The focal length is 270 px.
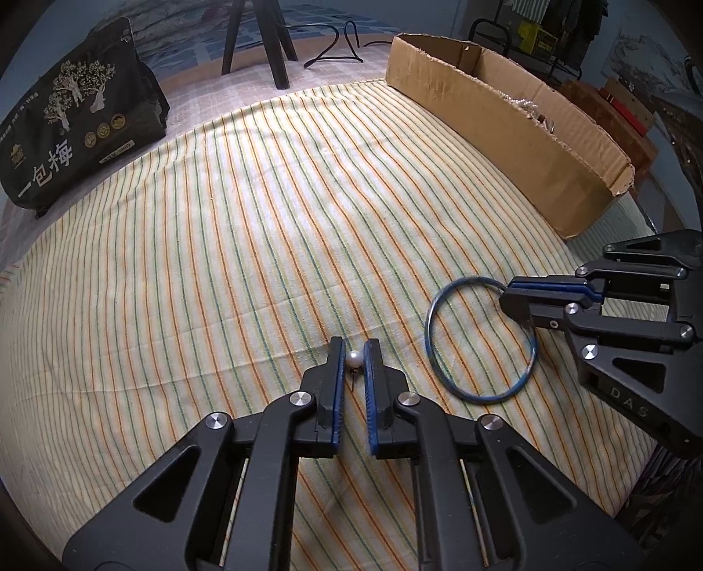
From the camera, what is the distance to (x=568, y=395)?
0.114m

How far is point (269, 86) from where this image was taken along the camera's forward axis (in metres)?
0.244

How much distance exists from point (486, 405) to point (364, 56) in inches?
17.32

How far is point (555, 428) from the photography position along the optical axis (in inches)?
4.16

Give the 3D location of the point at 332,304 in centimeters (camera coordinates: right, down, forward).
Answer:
(-0.9, 1.3, 13.2)

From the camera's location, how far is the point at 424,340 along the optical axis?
0.418ft

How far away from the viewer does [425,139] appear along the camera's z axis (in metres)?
0.199

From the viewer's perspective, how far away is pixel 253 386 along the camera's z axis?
112 millimetres

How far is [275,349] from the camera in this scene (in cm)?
12.0

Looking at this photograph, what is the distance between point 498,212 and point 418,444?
16.4 centimetres

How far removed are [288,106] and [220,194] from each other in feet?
0.371

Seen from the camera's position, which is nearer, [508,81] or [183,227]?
[183,227]

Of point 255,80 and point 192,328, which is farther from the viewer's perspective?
point 255,80

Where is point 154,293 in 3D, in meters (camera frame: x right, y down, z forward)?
(-0.115, 0.010, 0.127)

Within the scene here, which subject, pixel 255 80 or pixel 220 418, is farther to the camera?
pixel 255 80

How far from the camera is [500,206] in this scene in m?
0.172

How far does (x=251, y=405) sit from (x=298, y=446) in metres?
0.053
